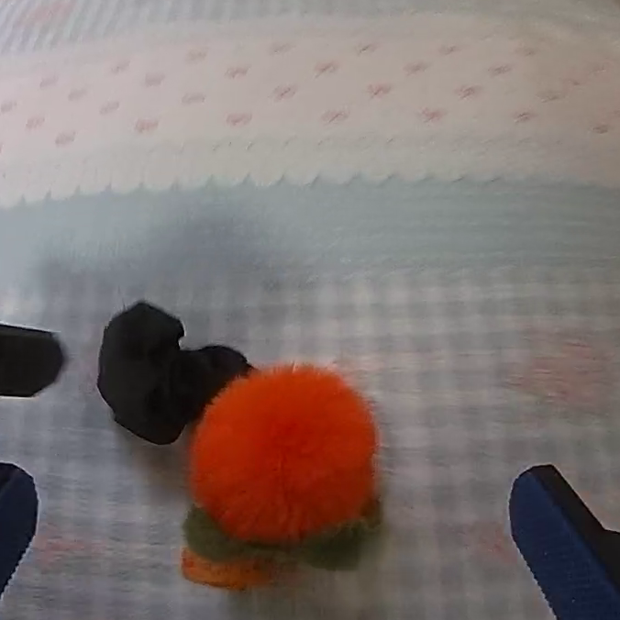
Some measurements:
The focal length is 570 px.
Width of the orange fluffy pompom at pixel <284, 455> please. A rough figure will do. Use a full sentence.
The orange fluffy pompom at pixel <284, 455> is approximately 7 centimeters in width.
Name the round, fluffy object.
a pompom
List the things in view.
orange pompom, black fabric item, patterned cloth, gripper fingers
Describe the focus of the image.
soft and slightly blurry
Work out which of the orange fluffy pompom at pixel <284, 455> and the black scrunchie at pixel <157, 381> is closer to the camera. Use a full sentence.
In the depth comparison of the orange fluffy pompom at pixel <284, 455> and the black scrunchie at pixel <157, 381>, the closer one is the orange fluffy pompom.
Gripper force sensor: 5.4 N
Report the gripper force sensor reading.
The gripper force sensor reads 5.4 N.
